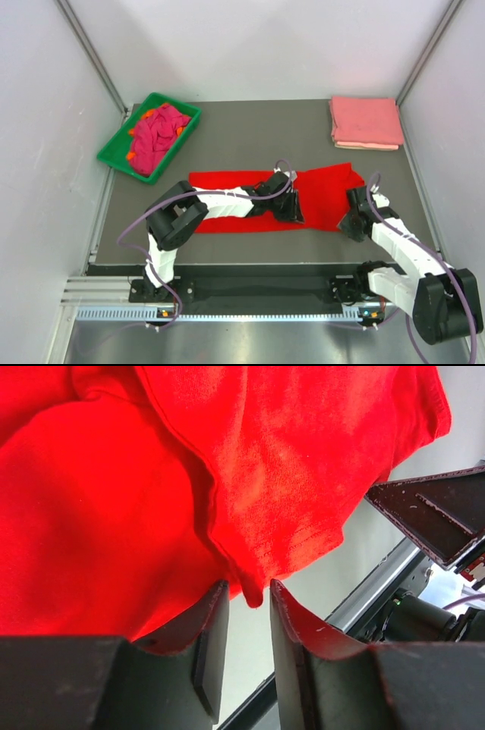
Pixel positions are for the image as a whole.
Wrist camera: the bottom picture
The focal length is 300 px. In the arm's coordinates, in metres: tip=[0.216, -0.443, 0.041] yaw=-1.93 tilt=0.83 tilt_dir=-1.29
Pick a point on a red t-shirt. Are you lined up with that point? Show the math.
Red t-shirt: at (265, 465)
Where the gripper would land, going straight down: (248, 586)
Gap right in the image ≈ 0.018 m
Gap up in the image ≈ 0.057 m
Image right, in the arm's axes = (cos(yaw), sin(yaw)) = (cos(-1.93), sin(-1.93)) = (-0.352, -0.936)
Image up, in the arm's axes = (-sin(yaw), cos(yaw)) = (0.936, -0.352)
Move = gap right × image right + gap up × image up = 0.018 × (-0.352, -0.936) + 0.057 × (0.936, -0.352) = (0.047, -0.037) m
Target = tip + move = (0.216, -0.443) + (0.047, -0.037) = (0.263, -0.480) m
Length of the move = √(0.047² + (-0.037)²) = 0.060 m
Lined up (within 0.02 m)? 0.060 ≥ 0.02, so no
